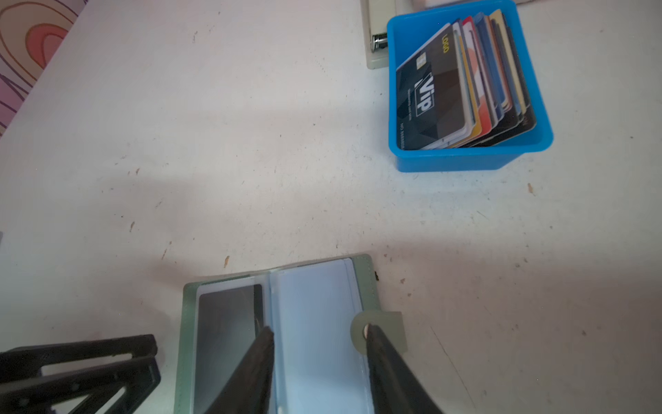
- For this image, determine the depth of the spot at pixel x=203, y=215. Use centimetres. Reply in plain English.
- The estimated depth of the spot at pixel x=203, y=215 from the camera is 22.5 cm.
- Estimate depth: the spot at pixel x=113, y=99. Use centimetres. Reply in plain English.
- Seen from the camera, the spot at pixel x=113, y=99 lies at a depth of 32.6 cm.
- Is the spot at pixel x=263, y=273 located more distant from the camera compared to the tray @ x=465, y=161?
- yes
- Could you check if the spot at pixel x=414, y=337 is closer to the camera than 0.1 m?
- no
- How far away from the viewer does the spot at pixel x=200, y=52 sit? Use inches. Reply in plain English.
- The spot at pixel x=200, y=52 is at a depth of 12.4 in.
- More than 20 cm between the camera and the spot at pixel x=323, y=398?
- no
